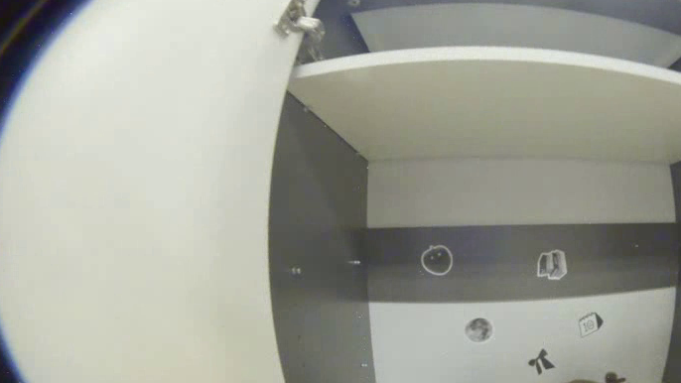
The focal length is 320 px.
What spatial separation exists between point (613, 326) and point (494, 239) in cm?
21.9

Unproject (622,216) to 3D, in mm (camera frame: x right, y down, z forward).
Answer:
(358, 25, 288)

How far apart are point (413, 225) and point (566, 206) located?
7.83 inches

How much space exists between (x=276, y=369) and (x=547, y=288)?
324 millimetres

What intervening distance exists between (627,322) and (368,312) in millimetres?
352

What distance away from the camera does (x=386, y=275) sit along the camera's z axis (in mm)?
375

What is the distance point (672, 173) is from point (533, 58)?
35.8 centimetres

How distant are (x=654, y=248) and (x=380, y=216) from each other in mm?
383

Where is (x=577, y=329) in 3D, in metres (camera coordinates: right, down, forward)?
(0.282, 0.194, 0.273)

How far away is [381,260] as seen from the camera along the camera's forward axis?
0.381 m

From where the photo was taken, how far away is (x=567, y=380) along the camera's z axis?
25.8 centimetres

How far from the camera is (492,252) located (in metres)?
0.337

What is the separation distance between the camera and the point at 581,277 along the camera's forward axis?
0.951 feet

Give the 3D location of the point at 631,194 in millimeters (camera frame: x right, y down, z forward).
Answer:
(377, -11, 289)

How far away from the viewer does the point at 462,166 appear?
0.379m

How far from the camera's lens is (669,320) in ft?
0.715

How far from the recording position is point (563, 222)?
1.038 ft

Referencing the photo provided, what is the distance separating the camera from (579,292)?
0.938ft
